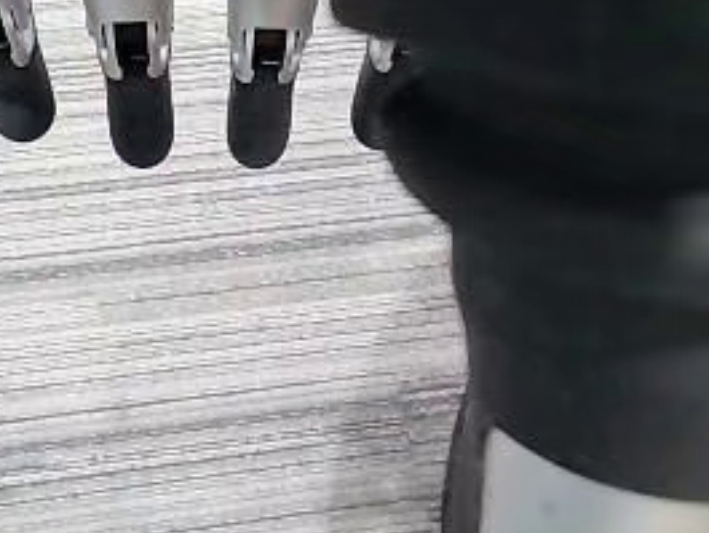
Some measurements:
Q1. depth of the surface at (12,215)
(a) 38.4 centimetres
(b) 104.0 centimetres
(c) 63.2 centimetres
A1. (c)

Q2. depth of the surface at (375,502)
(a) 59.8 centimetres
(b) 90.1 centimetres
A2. (a)

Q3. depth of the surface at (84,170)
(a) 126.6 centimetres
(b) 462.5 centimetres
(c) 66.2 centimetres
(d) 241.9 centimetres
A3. (c)

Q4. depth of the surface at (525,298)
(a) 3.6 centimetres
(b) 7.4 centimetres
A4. (b)

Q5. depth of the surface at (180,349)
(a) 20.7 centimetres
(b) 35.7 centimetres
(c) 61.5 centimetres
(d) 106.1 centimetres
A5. (c)

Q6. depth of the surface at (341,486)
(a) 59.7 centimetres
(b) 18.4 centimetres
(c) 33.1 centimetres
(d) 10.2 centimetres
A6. (a)

